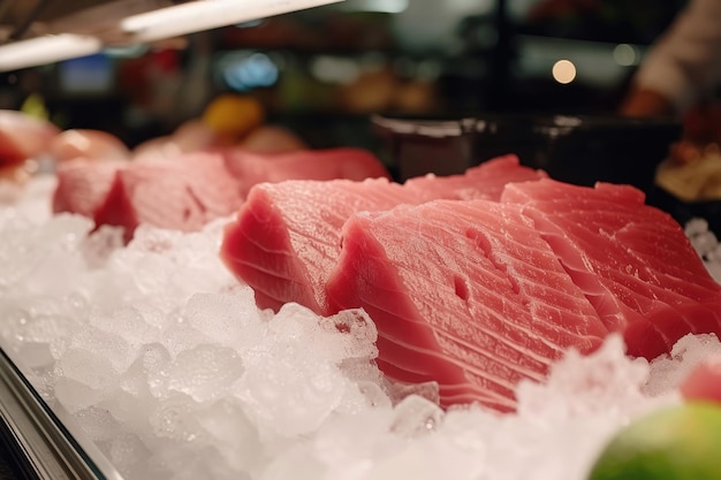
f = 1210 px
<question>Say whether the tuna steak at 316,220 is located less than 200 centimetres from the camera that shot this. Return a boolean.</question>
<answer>true</answer>
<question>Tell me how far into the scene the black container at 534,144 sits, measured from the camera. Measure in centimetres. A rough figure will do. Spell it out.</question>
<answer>ninety-eight centimetres</answer>
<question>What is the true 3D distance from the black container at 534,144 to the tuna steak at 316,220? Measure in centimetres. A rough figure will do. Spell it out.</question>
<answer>twenty-nine centimetres</answer>
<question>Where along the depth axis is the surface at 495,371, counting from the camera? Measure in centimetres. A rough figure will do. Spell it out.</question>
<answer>sixty-five centimetres</answer>
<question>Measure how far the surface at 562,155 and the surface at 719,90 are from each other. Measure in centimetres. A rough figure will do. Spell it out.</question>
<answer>fifty-nine centimetres</answer>
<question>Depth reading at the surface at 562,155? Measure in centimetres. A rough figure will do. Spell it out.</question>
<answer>ninety-six centimetres</answer>
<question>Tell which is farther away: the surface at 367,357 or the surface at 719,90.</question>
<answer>the surface at 719,90</answer>
